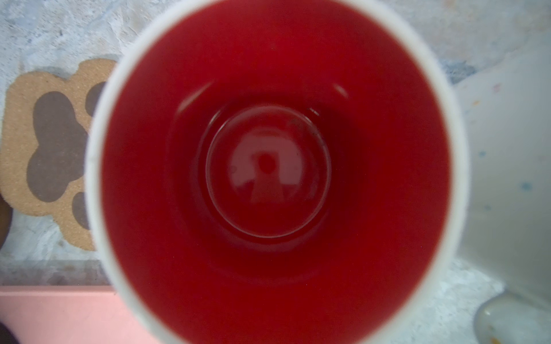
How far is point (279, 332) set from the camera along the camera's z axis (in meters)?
0.052

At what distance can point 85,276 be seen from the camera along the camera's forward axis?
0.455 ft

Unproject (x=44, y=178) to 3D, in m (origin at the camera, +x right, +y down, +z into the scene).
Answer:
(-0.145, 0.004, 0.129)

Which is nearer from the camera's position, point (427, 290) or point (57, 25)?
point (427, 290)

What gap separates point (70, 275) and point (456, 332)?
0.272 metres

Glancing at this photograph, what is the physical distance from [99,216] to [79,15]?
162 mm

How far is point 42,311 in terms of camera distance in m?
0.137

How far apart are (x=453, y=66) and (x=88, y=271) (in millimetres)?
278

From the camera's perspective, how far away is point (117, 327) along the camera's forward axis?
0.446 ft

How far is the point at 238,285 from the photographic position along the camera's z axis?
0.068 m

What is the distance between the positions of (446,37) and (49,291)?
304 millimetres

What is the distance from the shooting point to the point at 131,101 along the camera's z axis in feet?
0.151

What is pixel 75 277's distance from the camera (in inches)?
5.47

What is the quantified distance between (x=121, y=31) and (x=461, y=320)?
11.51 inches

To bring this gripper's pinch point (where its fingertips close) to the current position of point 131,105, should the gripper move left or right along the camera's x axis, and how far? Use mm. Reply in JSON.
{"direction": "left", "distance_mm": 30}

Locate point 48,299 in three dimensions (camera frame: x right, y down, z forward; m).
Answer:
(-0.150, 0.085, 0.136)

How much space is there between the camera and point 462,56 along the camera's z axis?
0.122 meters

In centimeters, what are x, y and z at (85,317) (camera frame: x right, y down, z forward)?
(-12.4, 9.7, 13.6)

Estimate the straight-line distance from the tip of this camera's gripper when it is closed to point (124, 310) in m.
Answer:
0.110

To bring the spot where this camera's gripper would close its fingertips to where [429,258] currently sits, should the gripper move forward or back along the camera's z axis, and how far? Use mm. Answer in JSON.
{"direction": "back", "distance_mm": 50}

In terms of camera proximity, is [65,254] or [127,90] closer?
[127,90]

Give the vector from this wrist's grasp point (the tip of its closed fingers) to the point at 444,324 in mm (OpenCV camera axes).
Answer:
(126, 46, 37)

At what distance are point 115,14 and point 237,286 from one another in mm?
173

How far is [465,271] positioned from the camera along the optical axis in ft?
0.422

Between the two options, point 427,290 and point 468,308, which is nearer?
point 427,290
